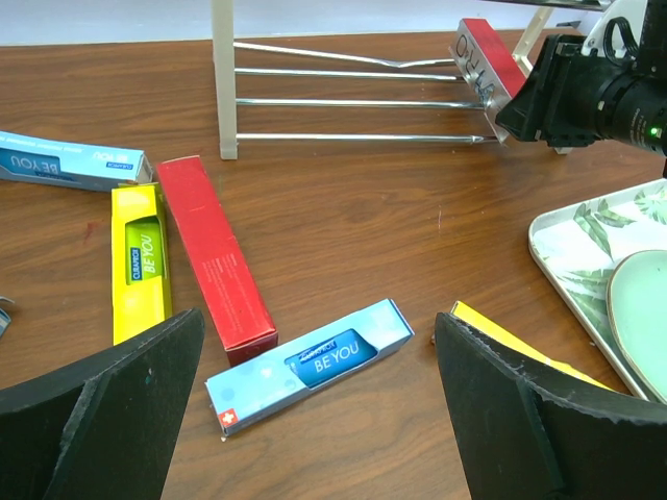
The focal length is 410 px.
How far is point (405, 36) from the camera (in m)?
0.65
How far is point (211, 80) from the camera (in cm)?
51.0
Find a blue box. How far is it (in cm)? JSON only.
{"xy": [297, 369], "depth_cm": 30.4}
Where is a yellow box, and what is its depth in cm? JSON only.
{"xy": [140, 266], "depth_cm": 32.6}
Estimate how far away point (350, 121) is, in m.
0.51
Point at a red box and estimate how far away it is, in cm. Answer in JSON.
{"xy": [242, 320], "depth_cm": 29.8}
